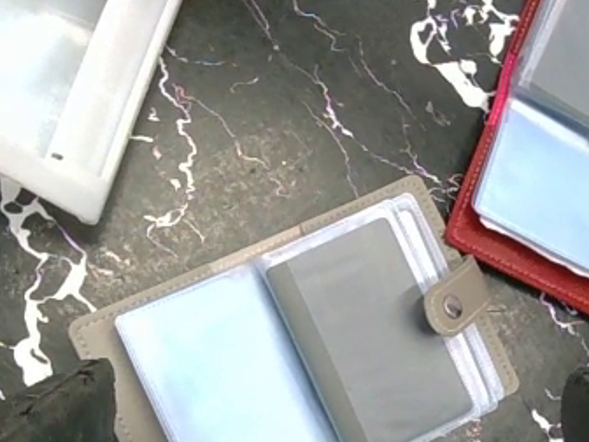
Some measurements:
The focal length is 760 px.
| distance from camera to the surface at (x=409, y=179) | 32.8 cm |
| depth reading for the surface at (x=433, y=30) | 35.1 cm |
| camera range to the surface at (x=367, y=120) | 33.6 cm |
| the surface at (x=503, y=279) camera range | 33.2 cm |
